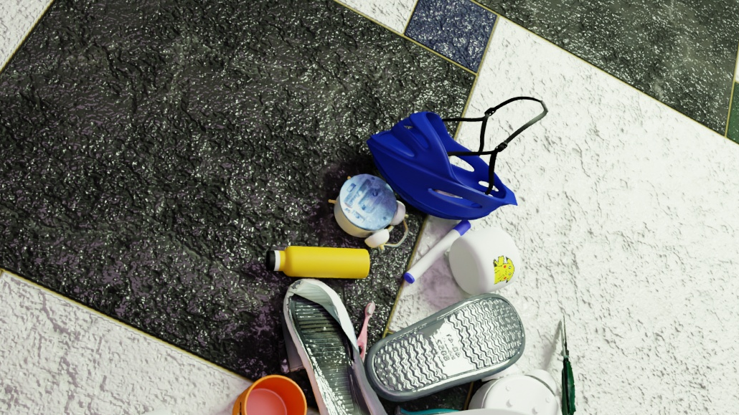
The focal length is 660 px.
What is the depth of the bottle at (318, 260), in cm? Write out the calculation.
Edge pixels: (266, 260), (370, 264)
Real span across the line of sight ≈ 14.8 cm
Span in pixels = √((370 - 266)² + (264 - 260)²) = 104 px
Depth = focal length × real span / span in pixels = 660 × 14.8 / 104 = 93.9 cm
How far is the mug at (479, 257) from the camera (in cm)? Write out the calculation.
Edge pixels: (448, 260), (520, 260)
Real span across the line of sight ≈ 10.7 cm
Span in pixels = 520 - 448 = 72 px
Depth = focal length × real span / span in pixels = 660 × 10.7 / 72 = 98.1 cm
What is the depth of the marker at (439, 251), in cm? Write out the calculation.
Edge pixels: (406, 281), (469, 221)
Real span across the line of sight ≈ 13.4 cm
Span in pixels = √((469 - 406)² + (281 - 221)²) = 87 px
Depth = focal length × real span / span in pixels = 660 × 13.4 / 87 = 101.7 cm
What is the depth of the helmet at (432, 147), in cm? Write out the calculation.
Edge pixels: (366, 141), (546, 113)
Real span across the line of sight ≈ 26.5 cm
Span in pixels = √((546 - 366)² + (141 - 113)²) = 182 px
Depth = focal length × real span / span in pixels = 660 × 26.5 / 182 = 96.1 cm
